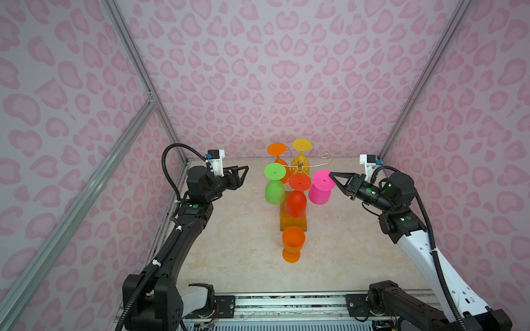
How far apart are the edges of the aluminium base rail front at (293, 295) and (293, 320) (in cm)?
7.6
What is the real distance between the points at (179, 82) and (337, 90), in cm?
71.2
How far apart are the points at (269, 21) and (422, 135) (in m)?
0.820
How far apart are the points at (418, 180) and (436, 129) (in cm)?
24.4
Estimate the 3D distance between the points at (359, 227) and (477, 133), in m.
0.547
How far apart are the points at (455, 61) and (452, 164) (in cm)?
38.3
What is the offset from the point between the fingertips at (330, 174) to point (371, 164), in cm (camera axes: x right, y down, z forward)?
11.4, -3.0, -3.9
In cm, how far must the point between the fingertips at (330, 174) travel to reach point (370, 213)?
16.8
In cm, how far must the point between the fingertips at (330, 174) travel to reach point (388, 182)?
17.8
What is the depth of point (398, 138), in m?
1.111
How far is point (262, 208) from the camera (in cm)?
101.5
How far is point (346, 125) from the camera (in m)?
1.103
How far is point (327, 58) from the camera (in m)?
0.858
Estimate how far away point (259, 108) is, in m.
1.021
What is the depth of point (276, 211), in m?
1.001
